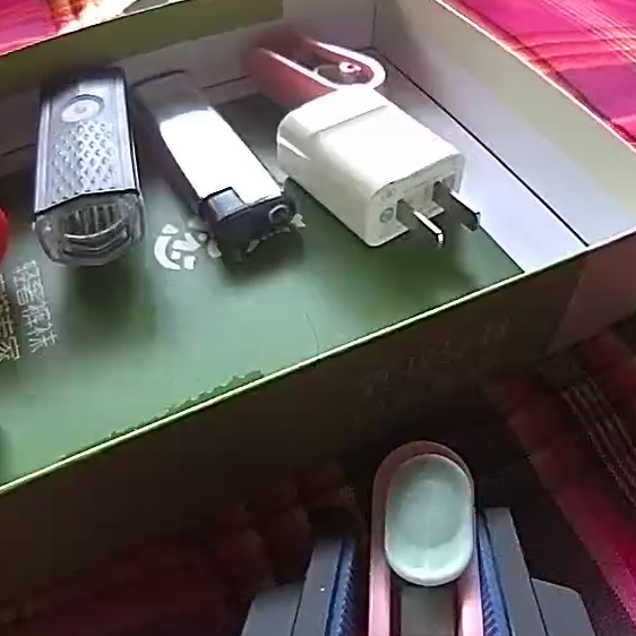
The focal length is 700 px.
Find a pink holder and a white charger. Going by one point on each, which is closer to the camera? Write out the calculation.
Pink holder: at (294, 69), depth ~ 19.8 cm
White charger: at (351, 145), depth ~ 17.1 cm
Compare the depths: 17.1 < 19.8
Closer to the camera: white charger
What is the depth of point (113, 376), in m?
0.146
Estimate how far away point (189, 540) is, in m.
0.126
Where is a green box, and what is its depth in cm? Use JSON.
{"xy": [156, 385], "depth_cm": 14.6}
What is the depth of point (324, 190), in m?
0.177
